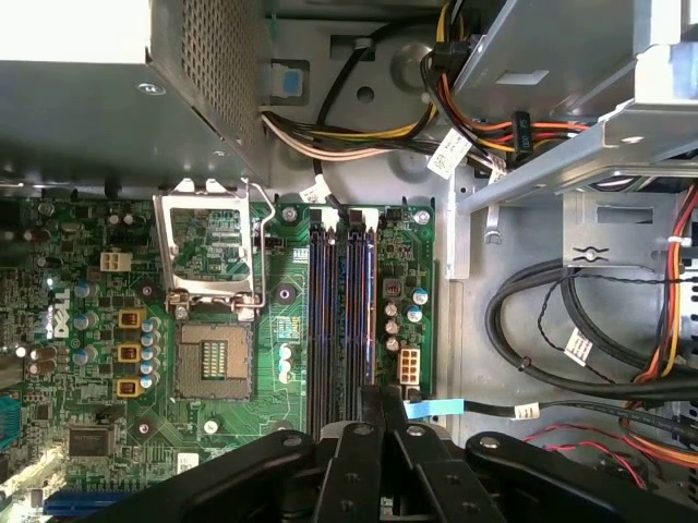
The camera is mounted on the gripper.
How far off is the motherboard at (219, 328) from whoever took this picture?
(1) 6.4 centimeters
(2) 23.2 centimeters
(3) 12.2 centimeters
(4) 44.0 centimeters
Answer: 2
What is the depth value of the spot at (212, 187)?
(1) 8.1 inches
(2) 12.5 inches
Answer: 1
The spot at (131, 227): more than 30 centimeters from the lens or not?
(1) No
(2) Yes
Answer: 1
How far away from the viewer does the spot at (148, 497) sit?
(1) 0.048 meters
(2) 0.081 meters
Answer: 2
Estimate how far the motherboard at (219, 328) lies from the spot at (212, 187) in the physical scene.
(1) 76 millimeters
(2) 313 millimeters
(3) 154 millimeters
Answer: 1
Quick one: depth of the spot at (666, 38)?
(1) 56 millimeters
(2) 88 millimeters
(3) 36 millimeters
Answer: 2
